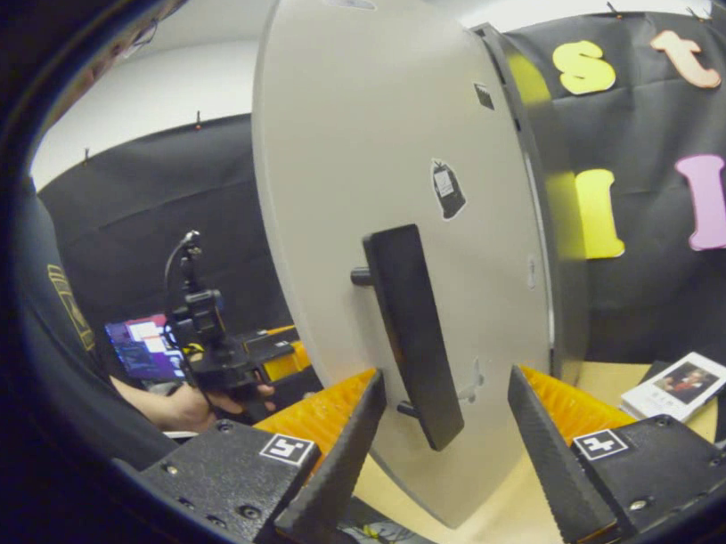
Where along the depth axis is point (536, 429), counting from the camera (mm)? Leave out the unit.
80
Which is at a greater distance from the camera, point (609, 427) or point (679, 220)?
point (679, 220)
Am I right that point (280, 312) is closer to the camera than point (632, 303), or not?
No.
Would you say point (571, 434) is behind point (276, 422), depth-wise, from the camera's view?
No.
